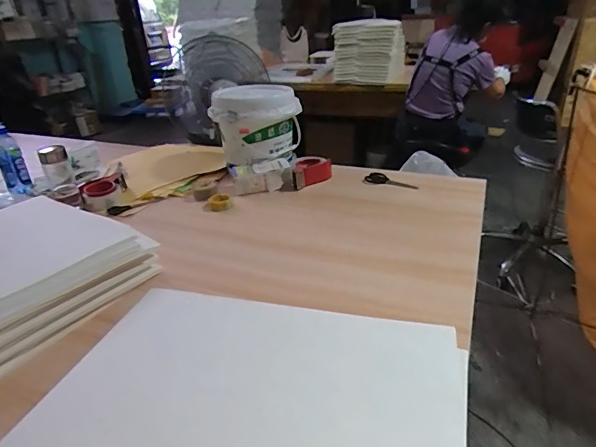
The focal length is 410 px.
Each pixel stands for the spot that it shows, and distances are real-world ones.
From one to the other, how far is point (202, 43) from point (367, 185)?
1.414 meters

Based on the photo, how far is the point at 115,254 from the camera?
78.6 centimetres

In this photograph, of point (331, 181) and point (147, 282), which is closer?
point (147, 282)

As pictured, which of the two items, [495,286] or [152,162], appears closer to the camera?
[152,162]

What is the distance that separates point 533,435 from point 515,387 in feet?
0.849

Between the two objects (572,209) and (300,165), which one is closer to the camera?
(300,165)

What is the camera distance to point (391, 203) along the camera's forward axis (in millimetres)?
1106

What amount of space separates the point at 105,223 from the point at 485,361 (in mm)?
1515

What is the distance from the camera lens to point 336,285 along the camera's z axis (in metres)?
0.831

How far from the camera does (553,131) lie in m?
1.757

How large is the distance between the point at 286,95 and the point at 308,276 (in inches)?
25.84

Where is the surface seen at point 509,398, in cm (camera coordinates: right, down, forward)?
(80.2, 66.2, 155.5)

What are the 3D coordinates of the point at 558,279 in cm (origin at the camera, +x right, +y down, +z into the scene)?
(123.6, 26.6, 194.1)

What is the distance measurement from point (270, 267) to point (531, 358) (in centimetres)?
133.4

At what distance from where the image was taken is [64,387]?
565mm

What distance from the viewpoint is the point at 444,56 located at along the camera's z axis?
2.075m

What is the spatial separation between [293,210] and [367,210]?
194 millimetres

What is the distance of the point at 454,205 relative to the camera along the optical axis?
1055mm

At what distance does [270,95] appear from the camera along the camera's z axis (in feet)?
4.273

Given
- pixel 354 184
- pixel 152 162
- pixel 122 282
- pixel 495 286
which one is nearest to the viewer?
pixel 122 282

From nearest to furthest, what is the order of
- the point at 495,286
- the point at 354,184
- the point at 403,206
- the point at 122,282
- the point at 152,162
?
the point at 122,282, the point at 403,206, the point at 354,184, the point at 152,162, the point at 495,286

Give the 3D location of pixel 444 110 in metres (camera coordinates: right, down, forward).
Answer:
(0.767, -0.592, 2.149)

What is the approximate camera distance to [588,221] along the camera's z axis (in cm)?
151.3
